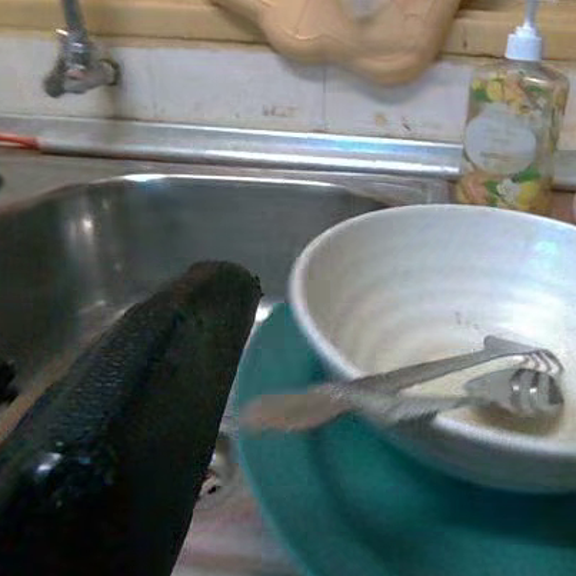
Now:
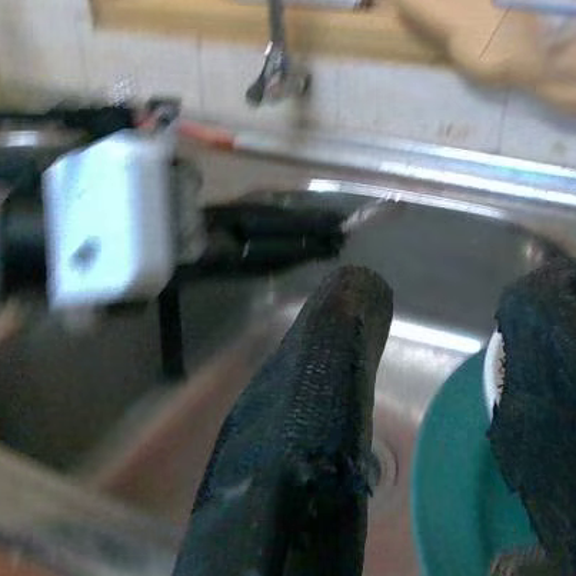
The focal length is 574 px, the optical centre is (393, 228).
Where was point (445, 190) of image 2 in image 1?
[277, 169]
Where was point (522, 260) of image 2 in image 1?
hidden
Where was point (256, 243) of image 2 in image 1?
moved
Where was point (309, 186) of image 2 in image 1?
[131, 180]
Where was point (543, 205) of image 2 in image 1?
[372, 173]
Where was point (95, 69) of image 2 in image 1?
out of view
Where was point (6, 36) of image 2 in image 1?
out of view
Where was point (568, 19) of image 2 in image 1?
out of view
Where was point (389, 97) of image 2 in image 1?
[207, 83]
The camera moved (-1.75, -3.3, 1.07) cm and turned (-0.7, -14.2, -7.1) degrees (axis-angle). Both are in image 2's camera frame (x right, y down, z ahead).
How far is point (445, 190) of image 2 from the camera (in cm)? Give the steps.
In image 1: (277, 169)
Lens distortion: small
Without the rotation = (277, 169) rotated by (0.7, 14.2, 7.1) degrees = (429, 158)
Parallax in y = 158 - 190 = -32 px
Pixels from centre = 158 - 228 = -70 px
Depth = (focal length · move down - pixels from centre · move ahead) / parallax = (574 · (-3.3) - (-70) · 1.07) / (-32) = (-1894.2 - (-74.9)) / (-32) = -1819.3 / (-32) = 56.9 cm
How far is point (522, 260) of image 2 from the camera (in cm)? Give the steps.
In image 1: hidden, so can't triangulate
Estimated depth ≈ 51.2 cm
